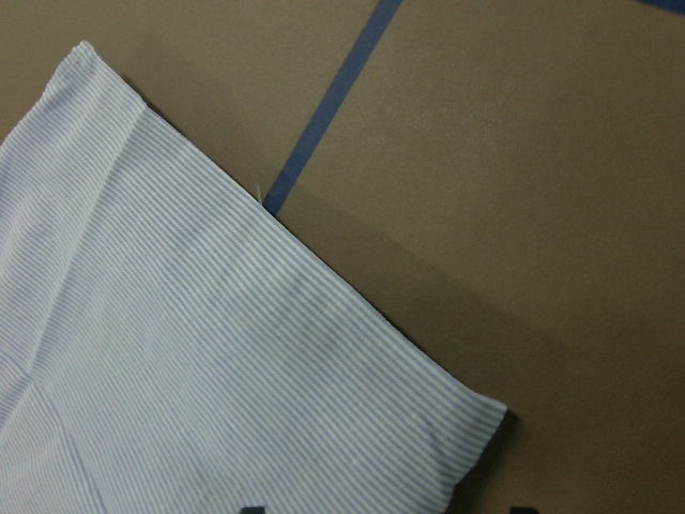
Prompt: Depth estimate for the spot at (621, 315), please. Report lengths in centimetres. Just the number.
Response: 15.3

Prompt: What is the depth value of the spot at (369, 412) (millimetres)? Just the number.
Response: 178

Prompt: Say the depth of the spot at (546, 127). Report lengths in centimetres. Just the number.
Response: 17.1

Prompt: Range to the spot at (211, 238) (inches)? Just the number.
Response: 8.8

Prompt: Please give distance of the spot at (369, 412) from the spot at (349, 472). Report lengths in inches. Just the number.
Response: 0.9

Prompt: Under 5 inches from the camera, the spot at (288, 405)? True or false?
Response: false

